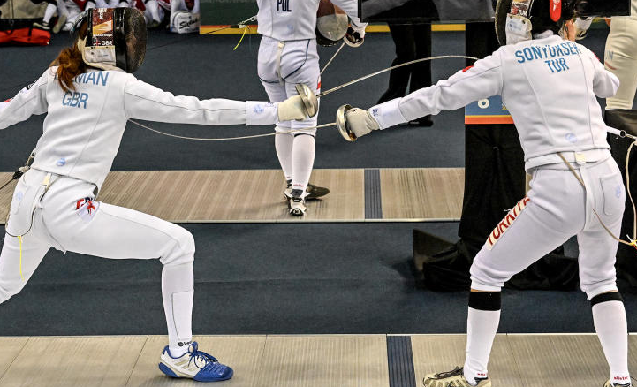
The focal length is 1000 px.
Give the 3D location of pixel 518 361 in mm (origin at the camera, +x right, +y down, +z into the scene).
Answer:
(692, 584, 3491)

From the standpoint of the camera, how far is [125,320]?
13.0ft

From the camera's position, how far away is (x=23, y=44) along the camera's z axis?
36.4ft

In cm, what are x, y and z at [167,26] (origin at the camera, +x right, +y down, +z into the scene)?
(-190, -210, 1251)

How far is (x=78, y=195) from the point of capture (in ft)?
10.1

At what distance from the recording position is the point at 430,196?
545cm

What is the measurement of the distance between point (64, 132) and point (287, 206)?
2.37 metres

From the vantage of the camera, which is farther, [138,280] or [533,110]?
[138,280]

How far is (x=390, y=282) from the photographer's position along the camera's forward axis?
4353mm

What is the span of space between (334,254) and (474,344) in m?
1.58

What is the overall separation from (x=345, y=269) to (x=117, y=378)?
140cm

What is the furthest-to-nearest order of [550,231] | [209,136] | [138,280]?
[209,136] → [138,280] → [550,231]

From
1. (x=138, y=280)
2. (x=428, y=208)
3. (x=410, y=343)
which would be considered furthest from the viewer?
(x=428, y=208)

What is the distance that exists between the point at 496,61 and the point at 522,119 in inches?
7.7

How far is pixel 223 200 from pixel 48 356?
207 centimetres

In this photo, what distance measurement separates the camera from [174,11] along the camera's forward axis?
12.2 meters

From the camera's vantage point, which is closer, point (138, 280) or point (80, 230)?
point (80, 230)

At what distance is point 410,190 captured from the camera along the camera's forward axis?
5594 mm

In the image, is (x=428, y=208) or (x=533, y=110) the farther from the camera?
(x=428, y=208)

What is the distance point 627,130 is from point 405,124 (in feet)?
10.3

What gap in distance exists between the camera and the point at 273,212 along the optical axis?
5.27 metres

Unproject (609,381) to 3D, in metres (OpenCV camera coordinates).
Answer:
(0.93, 0.60, 3.23)

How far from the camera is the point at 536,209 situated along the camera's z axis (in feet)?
9.77
